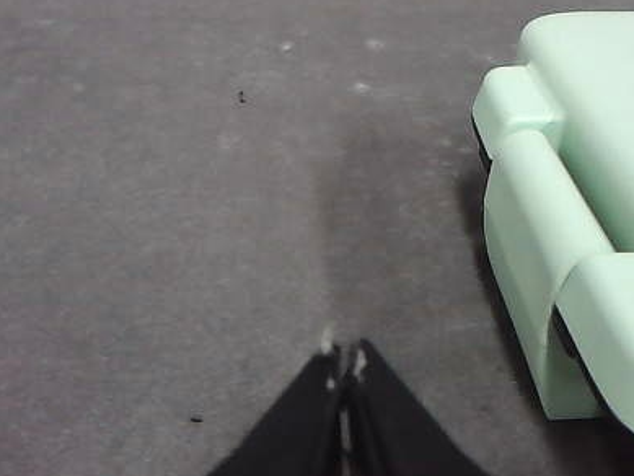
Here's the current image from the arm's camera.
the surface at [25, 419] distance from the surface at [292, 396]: 0.192 meters
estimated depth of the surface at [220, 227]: 0.347 meters
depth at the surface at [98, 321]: 0.299 meters
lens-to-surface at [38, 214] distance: 0.357 meters
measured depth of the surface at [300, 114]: 0.433 meters
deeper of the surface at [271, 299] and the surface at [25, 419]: the surface at [271, 299]
